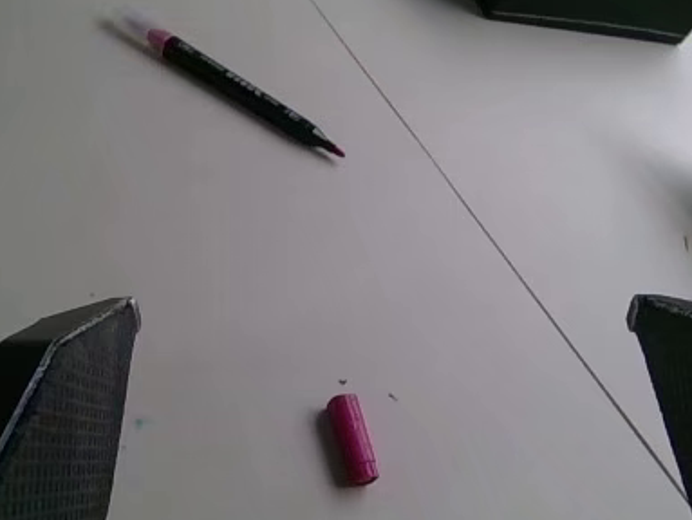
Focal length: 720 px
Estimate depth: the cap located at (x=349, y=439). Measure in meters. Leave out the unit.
0.245
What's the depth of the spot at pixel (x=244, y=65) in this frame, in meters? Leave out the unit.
0.371
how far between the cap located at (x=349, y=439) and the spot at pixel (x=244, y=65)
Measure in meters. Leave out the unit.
0.213
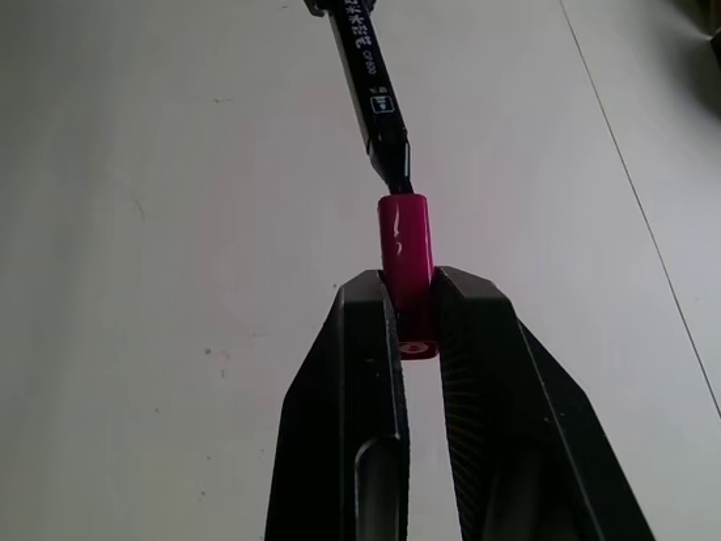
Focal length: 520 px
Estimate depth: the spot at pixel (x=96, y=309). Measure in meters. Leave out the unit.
0.200
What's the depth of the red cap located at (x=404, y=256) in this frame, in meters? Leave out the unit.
0.101
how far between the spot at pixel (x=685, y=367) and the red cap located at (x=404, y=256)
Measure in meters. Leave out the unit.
0.232
